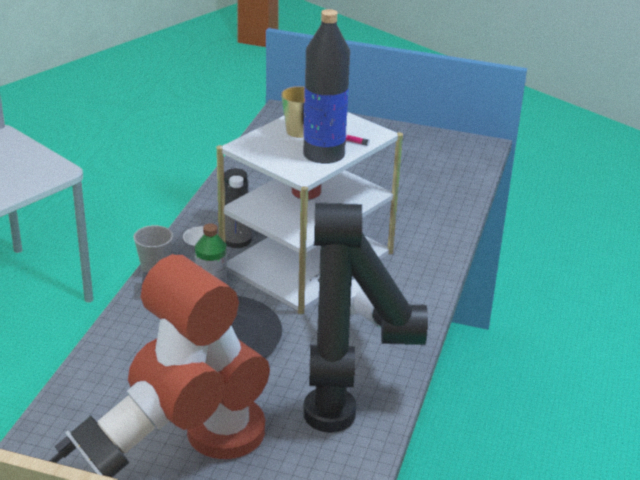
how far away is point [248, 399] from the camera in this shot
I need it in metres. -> Maybe 1.97 m.
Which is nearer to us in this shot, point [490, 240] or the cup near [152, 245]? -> The cup near [152, 245] is the nearer one.
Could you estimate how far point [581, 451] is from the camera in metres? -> About 2.99 m from the camera.
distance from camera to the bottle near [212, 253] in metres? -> That's 2.36 m.
